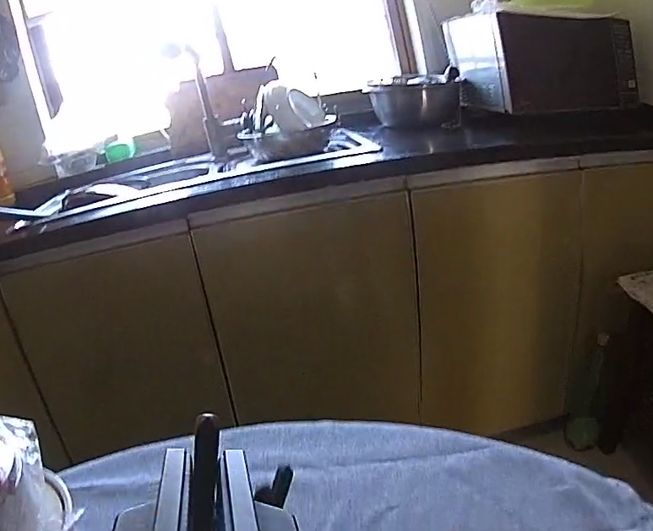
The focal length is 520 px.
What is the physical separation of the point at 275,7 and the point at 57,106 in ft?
2.413

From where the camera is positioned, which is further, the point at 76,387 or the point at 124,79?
the point at 124,79

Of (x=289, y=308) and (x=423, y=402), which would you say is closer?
(x=289, y=308)

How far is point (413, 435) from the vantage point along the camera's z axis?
511 millimetres

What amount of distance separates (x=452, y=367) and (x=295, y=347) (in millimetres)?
370

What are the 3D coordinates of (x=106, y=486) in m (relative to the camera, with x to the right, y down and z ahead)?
(-0.222, 0.231, 0.470)

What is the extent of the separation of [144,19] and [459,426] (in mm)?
1424

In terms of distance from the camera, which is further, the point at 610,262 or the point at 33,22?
the point at 33,22

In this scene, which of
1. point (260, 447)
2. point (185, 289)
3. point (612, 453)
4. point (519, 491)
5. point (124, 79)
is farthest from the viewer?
point (124, 79)

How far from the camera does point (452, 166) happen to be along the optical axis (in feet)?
3.250

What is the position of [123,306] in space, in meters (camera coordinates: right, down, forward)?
(-0.400, 0.079, 0.971)

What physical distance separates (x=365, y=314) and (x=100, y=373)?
1.888 feet

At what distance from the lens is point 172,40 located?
117.8 centimetres

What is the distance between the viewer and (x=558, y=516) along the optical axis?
1.260 feet

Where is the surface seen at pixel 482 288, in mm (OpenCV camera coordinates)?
(340, 42, 1087)

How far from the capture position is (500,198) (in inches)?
40.31

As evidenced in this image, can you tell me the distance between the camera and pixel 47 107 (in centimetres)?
137.3

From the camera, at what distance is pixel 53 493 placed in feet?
1.102

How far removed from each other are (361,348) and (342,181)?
0.355 metres

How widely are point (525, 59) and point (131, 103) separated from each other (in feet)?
3.648

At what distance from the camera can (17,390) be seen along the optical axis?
0.912 metres

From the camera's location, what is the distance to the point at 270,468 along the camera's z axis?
1.601 feet

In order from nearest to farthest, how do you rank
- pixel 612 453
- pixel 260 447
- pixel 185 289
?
pixel 260 447 → pixel 185 289 → pixel 612 453
